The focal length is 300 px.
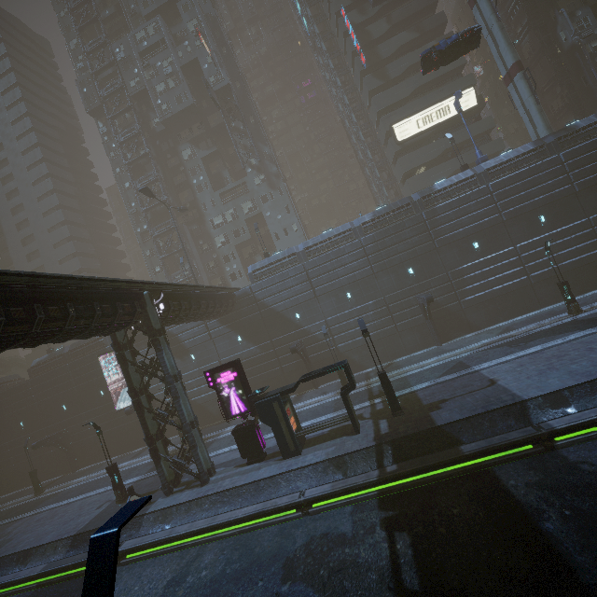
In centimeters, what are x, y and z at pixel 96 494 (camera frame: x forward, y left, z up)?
(2314, 1566, -1522)

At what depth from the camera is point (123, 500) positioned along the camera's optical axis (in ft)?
63.6

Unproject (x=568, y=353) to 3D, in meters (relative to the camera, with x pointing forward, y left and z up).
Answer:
(15.94, -14.42, -2.91)

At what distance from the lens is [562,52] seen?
3669 cm

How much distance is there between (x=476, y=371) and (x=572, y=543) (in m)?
11.2

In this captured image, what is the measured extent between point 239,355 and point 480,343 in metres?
21.9

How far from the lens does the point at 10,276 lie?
1057 centimetres

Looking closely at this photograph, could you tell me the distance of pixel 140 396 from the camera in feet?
60.5

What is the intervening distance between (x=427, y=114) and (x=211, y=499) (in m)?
45.5

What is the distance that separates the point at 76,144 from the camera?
203 feet

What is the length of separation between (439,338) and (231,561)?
74.8ft

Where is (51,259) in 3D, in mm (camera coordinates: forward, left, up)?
(52156, 43110, 6764)

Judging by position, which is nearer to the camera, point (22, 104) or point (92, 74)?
point (92, 74)

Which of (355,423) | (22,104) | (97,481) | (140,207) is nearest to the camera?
(355,423)

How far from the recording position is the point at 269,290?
30.4 m

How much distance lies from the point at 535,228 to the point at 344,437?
24929mm

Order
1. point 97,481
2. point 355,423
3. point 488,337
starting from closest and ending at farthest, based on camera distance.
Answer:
point 355,423 → point 488,337 → point 97,481

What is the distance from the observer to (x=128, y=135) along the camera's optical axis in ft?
153

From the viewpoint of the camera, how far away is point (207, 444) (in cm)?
2486

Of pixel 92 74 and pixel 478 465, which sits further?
pixel 92 74

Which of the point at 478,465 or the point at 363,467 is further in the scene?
the point at 363,467

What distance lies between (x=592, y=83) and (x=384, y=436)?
1887 inches

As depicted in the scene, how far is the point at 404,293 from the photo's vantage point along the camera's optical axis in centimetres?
2798
